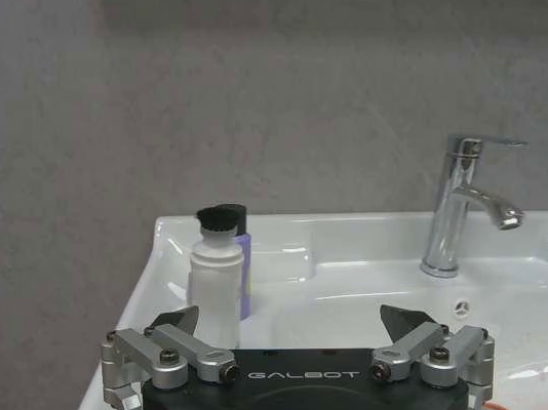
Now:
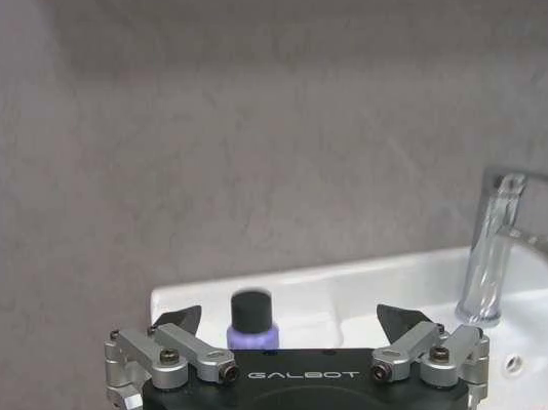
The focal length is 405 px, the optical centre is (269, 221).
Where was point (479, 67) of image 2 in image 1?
[456, 49]
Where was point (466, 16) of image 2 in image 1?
[446, 3]
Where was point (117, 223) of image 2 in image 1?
[134, 157]
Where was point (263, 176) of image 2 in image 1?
[258, 129]
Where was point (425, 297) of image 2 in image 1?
[395, 252]
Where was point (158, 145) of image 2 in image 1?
[173, 93]
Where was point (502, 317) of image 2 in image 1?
[459, 270]
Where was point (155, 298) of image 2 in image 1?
[158, 226]
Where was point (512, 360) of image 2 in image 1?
[460, 304]
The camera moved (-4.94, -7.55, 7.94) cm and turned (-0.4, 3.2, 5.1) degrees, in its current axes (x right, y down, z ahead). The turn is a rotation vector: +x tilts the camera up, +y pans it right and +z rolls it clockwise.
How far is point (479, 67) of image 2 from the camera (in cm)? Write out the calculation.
In image 1: (456, 49)
Lens distortion: small
Corrected for the turn = (456, 49) rotated by (0.4, -3.2, -5.1) degrees = (414, 35)
Parallax in x = 414 - 479 = -65 px
Pixels from centre = 414 - 269 = 145 px
Depth = (focal length * move right - pixels from centre * move ahead) / parallax = (405 * (-4.94) - 145 * 7.94) / (-65) = (-2000.7 - 1151.3) / (-65) = -3152 / (-65) = 48.5 cm
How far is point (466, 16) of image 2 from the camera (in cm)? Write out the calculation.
In image 1: (446, 3)
Lens distortion: small
Corrected for the turn = (446, 3) rotated by (0.4, -3.2, -5.1) degrees = (401, -10)
Parallax in x = 401 - 466 = -65 px
Pixels from centre = 401 - 269 = 132 px
Depth = (focal length * move right - pixels from centre * move ahead) / parallax = (405 * (-4.94) - 132 * 7.94) / (-65) = (-2000.7 - 1048.08) / (-65) = -3048.78 / (-65) = 46.9 cm
